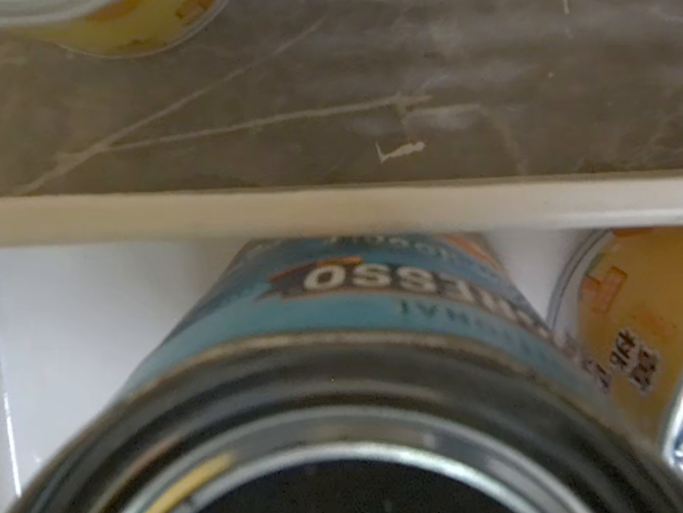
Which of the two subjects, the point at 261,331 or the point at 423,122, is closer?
the point at 261,331

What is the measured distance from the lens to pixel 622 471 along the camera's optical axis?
0.07 meters

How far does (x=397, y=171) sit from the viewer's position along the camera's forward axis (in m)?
0.18

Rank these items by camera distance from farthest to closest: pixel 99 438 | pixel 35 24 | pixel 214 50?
pixel 214 50 > pixel 35 24 > pixel 99 438

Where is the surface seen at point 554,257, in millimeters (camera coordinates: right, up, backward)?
(58, 0, -179)

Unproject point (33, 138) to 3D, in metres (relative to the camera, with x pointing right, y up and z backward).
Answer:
(-0.081, 0.030, -0.172)

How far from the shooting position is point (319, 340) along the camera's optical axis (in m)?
0.07

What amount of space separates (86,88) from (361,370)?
13.4 centimetres

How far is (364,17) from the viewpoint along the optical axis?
168mm

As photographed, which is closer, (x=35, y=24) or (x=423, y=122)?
(x=35, y=24)

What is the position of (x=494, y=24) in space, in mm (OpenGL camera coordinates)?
(40, 58, -169)

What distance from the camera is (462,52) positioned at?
0.17m

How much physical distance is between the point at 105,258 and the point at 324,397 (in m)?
0.13

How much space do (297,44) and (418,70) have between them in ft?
0.11

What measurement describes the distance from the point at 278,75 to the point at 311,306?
108 millimetres

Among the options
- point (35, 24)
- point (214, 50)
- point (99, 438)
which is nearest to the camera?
point (99, 438)

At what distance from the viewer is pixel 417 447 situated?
0.220 feet

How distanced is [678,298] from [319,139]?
0.302 ft

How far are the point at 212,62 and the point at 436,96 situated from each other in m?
0.06

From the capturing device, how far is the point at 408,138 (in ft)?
0.57

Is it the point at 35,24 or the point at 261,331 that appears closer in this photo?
the point at 261,331

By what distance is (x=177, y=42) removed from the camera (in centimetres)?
16.6

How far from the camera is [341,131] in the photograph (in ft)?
0.57
